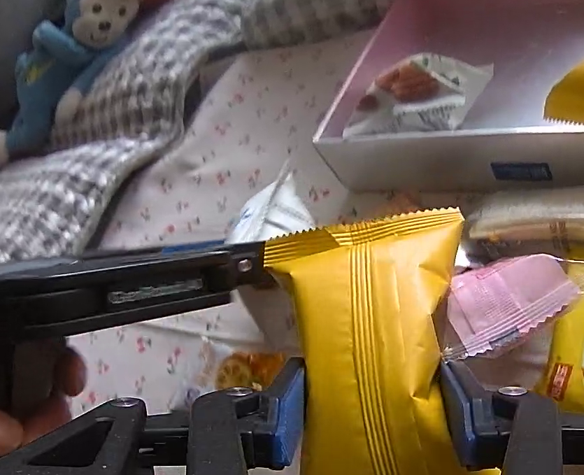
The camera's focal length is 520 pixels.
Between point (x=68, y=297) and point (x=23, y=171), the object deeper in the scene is point (x=23, y=171).
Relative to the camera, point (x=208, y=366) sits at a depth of 29.7cm.
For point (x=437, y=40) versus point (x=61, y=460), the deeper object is point (x=437, y=40).
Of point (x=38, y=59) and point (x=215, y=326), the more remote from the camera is point (x=38, y=59).
